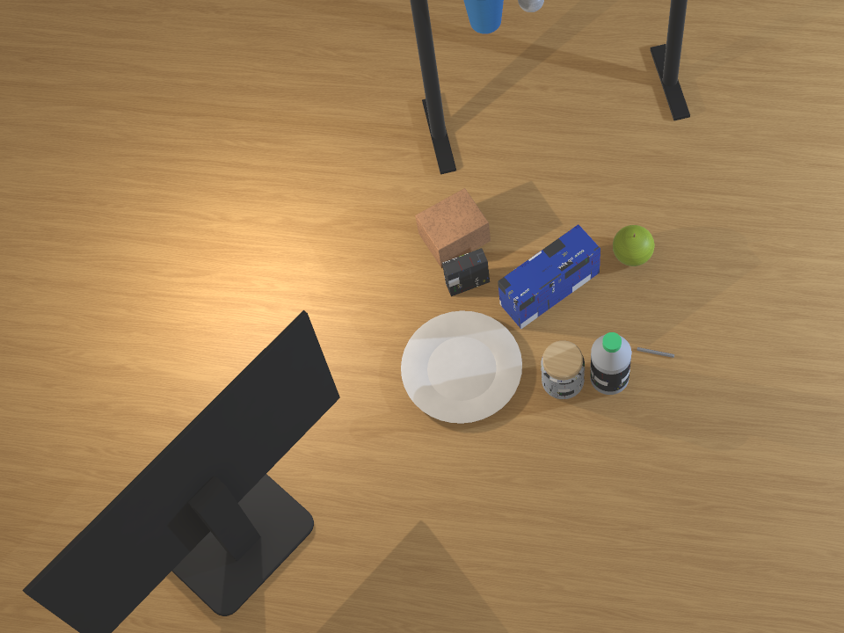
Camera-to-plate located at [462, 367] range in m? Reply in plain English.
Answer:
That's 2.50 m.
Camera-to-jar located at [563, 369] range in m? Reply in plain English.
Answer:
That's 2.38 m.
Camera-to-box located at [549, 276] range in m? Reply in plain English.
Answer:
That's 2.45 m.
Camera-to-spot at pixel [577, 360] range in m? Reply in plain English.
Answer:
That's 2.39 m.
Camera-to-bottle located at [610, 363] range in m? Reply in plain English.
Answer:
That's 2.36 m.
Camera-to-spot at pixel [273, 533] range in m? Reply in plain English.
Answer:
That's 2.40 m.
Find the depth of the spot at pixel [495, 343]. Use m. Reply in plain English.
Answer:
Roughly 2.51 m.
